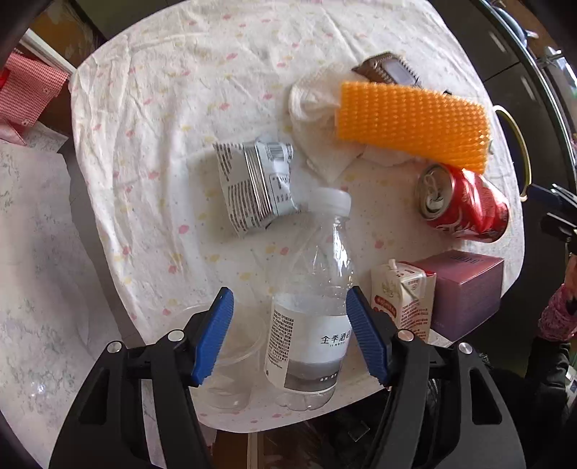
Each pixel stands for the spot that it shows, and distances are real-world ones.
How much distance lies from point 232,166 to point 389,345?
0.15m

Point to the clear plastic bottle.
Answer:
(313, 288)

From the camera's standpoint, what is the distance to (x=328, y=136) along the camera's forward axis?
176mm

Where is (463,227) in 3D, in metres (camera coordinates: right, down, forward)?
(0.155, -0.010, 0.150)

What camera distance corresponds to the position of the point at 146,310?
0.577 ft

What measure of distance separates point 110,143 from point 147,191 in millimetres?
80

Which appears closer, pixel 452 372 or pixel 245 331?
pixel 452 372

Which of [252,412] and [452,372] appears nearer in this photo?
[452,372]

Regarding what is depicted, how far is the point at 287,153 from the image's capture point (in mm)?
162

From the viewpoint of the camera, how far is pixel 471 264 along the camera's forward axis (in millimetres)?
146

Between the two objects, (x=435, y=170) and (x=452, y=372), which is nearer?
(x=452, y=372)

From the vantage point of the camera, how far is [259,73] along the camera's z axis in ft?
0.56

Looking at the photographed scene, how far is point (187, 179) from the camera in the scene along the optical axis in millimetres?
173

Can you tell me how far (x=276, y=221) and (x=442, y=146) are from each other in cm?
15.4

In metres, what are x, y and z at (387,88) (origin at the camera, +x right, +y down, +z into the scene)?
(0.082, -0.120, 0.136)

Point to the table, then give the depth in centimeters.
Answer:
[151, 108], 16.3 centimeters

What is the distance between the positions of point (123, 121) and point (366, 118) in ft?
0.77

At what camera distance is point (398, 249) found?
0.647ft

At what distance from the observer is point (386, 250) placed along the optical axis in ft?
0.64
